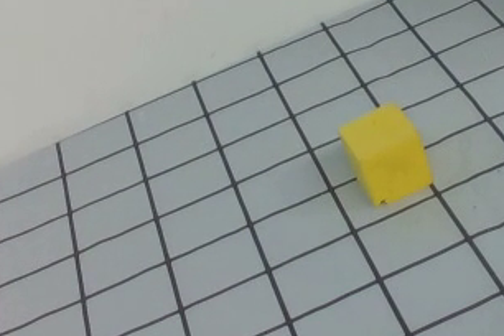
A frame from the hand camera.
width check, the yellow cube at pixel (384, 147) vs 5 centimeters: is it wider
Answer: Nope
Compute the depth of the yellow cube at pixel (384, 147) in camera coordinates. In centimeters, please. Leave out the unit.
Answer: 51.2
